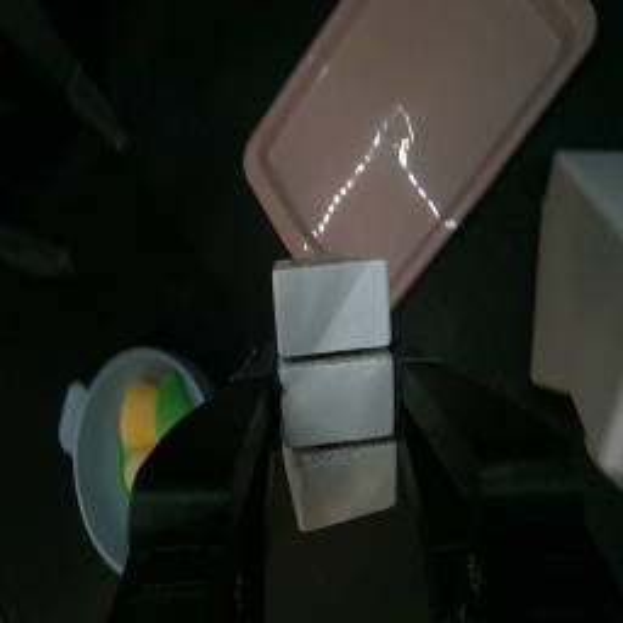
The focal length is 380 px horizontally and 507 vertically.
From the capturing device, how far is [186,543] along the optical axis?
5.7 centimetres

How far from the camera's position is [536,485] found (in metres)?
0.058

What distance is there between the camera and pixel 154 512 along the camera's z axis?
56 mm

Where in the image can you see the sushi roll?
(334, 312)
